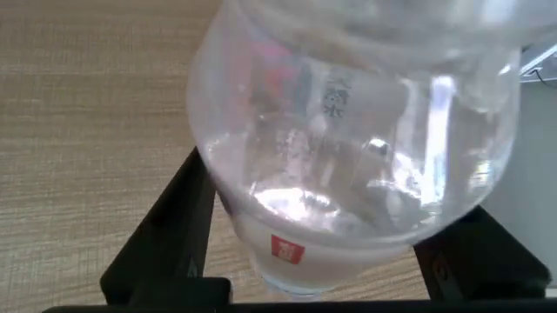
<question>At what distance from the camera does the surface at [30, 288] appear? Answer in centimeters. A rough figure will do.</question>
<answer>Approximately 16 cm.</answer>
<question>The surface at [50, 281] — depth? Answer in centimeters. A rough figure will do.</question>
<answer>Looks like 16 cm.</answer>
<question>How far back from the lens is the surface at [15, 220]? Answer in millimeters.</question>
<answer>I'd say 172 mm.</answer>
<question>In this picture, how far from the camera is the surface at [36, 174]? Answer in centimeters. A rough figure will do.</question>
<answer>Close to 19 cm.</answer>
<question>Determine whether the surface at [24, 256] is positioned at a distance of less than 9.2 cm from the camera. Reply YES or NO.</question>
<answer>NO.</answer>
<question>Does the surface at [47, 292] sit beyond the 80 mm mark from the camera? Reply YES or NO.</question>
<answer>YES.</answer>
